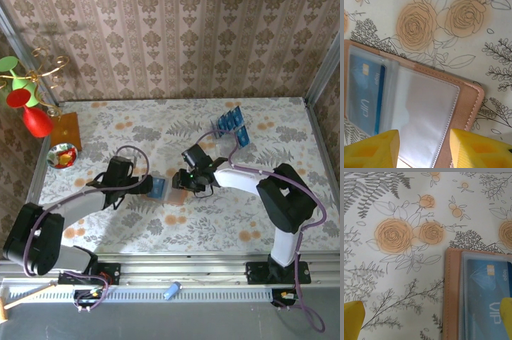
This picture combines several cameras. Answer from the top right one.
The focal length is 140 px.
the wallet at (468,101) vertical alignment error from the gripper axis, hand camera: 15 mm up
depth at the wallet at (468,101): 104 mm
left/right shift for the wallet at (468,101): 34 mm to the right
